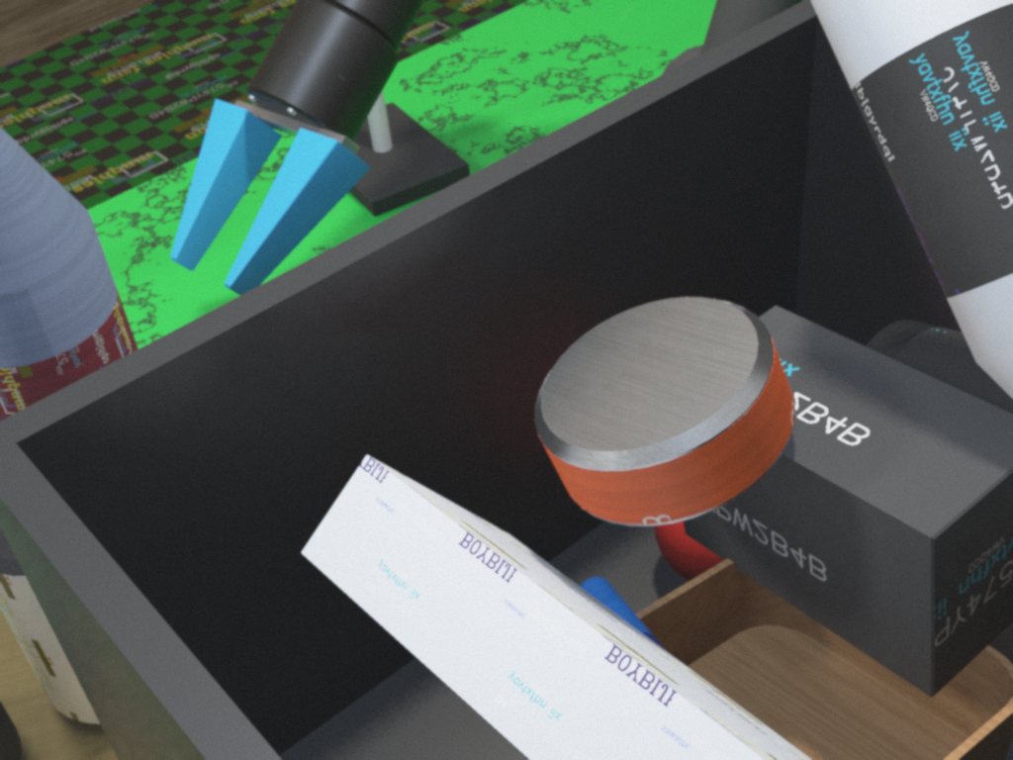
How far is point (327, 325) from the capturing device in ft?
1.501

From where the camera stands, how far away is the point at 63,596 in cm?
37.4

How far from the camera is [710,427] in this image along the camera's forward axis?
40.5cm

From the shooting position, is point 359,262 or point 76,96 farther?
point 76,96

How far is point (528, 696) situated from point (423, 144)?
0.609 metres

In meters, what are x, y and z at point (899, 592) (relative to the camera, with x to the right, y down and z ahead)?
(0.131, 0.070, 0.430)

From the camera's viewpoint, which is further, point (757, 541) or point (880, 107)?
point (757, 541)

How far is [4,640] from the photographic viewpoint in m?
0.622

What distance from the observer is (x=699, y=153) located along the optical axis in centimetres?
55.3

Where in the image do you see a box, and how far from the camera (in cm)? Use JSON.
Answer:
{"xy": [879, 508], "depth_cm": 41.5}

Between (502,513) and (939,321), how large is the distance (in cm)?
21.8

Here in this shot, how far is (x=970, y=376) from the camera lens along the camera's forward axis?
0.485 meters

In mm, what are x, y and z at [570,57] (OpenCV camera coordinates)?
(50, -253, 1017)

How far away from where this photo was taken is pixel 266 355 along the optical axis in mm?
446

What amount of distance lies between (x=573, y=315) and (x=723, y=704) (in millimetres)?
206

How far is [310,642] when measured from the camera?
1.754 ft

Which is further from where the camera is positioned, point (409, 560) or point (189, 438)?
point (189, 438)

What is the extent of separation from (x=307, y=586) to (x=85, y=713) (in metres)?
0.136
